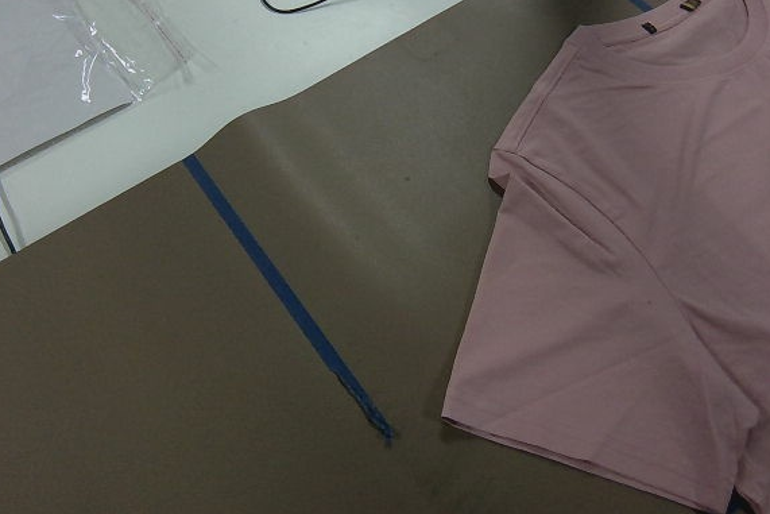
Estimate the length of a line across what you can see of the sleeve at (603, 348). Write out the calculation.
Physical size ≈ 15.3 cm
Opposite edges: (566, 462), (637, 249)
Apparent size = √((637 − 566)² + (462 − 249)²) = 225 px
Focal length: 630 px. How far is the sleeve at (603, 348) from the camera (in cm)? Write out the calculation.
Depth = focal length × physical size / apparent size = 630 × 15.3 / 225 = 42.8 cm
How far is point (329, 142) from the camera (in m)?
0.486
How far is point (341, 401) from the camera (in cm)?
39.2
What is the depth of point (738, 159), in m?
0.480
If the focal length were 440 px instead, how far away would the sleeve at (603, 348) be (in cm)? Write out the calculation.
Depth = focal length × physical size / apparent size = 440 × 15.3 / 225 = 29.9 cm
